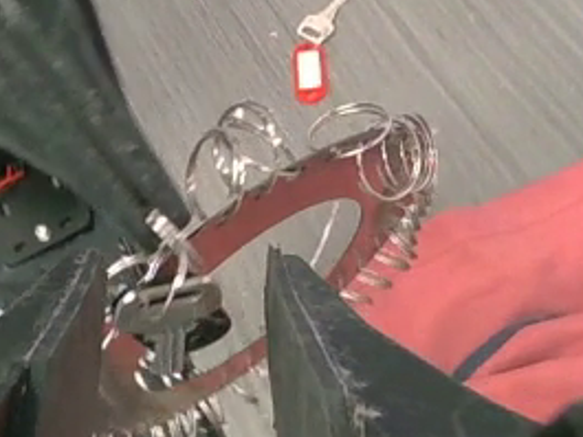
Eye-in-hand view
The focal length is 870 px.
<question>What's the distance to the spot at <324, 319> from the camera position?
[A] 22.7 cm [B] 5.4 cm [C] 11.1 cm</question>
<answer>[C] 11.1 cm</answer>
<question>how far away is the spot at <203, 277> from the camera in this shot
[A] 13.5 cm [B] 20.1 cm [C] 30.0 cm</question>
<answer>[B] 20.1 cm</answer>
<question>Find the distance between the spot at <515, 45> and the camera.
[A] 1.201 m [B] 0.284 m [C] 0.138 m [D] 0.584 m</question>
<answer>[D] 0.584 m</answer>
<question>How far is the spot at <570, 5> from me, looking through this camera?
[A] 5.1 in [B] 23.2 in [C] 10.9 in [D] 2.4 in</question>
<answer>[B] 23.2 in</answer>
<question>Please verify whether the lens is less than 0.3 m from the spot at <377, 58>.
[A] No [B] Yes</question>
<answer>[A] No</answer>
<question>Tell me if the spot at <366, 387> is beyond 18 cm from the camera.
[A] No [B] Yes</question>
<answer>[A] No</answer>
